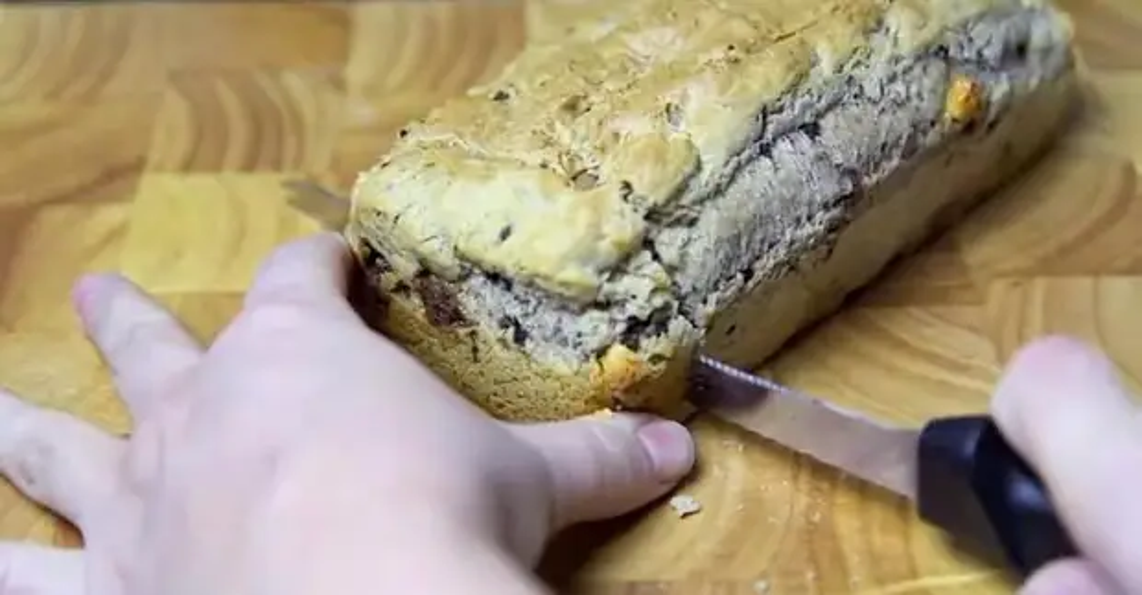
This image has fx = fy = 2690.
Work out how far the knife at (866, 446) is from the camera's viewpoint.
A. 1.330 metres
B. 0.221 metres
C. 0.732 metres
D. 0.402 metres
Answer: C
